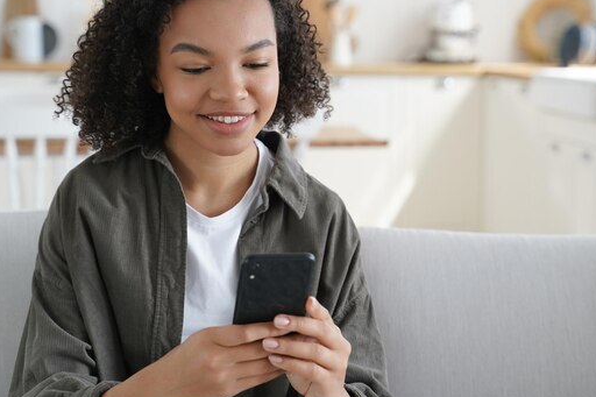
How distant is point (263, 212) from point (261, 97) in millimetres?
154

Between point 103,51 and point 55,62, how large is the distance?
3776 millimetres

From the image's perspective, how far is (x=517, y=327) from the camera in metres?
1.49

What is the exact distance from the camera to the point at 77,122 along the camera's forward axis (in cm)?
137

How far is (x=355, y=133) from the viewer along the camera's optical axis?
117 inches

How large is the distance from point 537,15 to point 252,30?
453cm

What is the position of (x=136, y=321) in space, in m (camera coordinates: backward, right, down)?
(-1.24, -0.20, 0.15)

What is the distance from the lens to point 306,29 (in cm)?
137

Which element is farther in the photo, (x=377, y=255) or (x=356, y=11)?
(x=356, y=11)

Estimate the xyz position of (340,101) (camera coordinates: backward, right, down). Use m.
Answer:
(-4.97, 0.21, -0.47)

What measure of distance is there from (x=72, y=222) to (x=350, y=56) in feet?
14.0

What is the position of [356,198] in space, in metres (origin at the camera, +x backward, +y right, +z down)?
(-5.16, 0.30, 0.00)

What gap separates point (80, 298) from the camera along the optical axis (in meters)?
1.22

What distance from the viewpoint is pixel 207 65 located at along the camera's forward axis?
1.19m

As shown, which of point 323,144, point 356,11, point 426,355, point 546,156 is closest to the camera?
point 426,355

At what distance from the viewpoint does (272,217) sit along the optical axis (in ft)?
4.22

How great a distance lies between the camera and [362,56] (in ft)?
18.0

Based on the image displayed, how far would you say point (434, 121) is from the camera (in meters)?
5.06

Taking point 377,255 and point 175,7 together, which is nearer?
point 175,7

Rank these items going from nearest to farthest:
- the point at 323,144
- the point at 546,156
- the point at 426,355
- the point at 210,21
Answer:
the point at 210,21 → the point at 426,355 → the point at 323,144 → the point at 546,156

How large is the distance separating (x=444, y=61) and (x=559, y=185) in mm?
1281

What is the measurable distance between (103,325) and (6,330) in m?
0.29

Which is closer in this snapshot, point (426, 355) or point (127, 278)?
point (127, 278)
